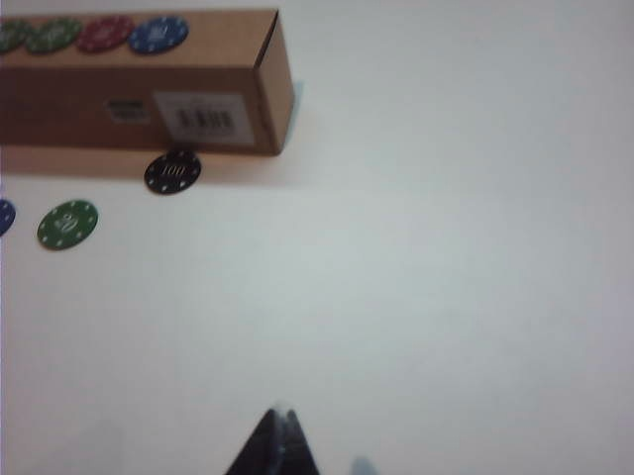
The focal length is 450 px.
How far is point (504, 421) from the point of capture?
0.659ft

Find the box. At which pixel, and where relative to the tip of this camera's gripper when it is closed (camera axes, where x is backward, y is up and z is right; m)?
(59, 110), offset (-0.216, 0.124, -0.172)

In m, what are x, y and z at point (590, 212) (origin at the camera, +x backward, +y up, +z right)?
(-0.258, 0.014, 0.153)

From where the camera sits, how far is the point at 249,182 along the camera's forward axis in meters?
0.30

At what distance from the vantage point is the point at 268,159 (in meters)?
0.31

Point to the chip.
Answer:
[172, 172]

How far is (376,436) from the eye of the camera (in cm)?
20.3

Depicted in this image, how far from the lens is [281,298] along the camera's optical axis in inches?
9.78

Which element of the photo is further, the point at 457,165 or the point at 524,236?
the point at 457,165

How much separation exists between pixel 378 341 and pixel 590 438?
0.10m

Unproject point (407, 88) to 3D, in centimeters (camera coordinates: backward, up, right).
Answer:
(-33.8, 11.1, 6.4)

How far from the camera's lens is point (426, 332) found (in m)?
0.23

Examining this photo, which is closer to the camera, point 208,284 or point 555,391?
point 555,391

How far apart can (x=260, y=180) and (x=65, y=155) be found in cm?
15.5

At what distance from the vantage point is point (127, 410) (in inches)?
8.74

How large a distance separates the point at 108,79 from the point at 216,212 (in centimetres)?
10.7

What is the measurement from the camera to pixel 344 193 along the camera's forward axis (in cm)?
28.7

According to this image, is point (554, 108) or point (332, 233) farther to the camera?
point (554, 108)

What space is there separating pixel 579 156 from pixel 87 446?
0.32 metres
